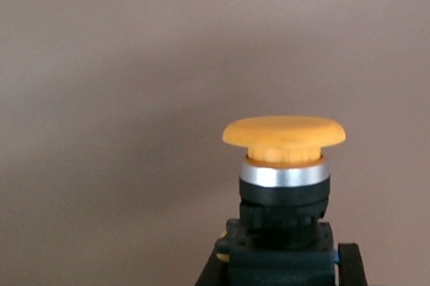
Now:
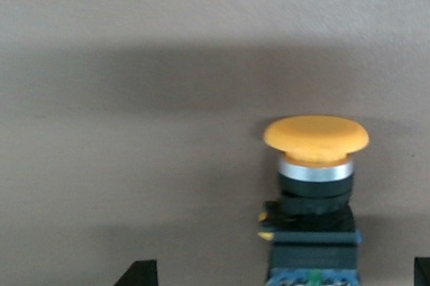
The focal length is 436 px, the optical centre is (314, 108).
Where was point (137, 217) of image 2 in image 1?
[358, 91]
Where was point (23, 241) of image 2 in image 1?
[309, 117]
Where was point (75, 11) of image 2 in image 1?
[315, 4]
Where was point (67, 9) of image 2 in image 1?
[311, 4]
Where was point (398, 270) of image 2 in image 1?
out of view
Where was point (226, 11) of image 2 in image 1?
out of view
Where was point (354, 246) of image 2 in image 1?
moved
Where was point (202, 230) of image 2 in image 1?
[388, 90]
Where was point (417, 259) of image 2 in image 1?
on the gripper
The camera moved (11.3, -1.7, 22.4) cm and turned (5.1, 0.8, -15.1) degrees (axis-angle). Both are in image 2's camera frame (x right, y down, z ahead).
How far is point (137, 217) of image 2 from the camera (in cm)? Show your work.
Same point in image 1: (358, 91)
Lens distortion: small
With the camera's turn undone = (358, 91) rotated by (-5.1, -0.8, 15.1) degrees = (350, 141)
Shift in x = 350 - 137 = 213 px
Pixels from centre = 350 - 314 = 36 px
Depth = (focal length * move right - pixels from centre * move ahead) / shift = (436 * 11.3 - 36 * 22.4) / 213 = (4926.8 - 806.4) / 213 = 4120.4 / 213 = 19.3 cm
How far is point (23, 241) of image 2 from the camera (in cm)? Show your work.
Same point in image 1: (309, 117)
Lens distortion: too large to triangulate
Depth: about 19.2 cm
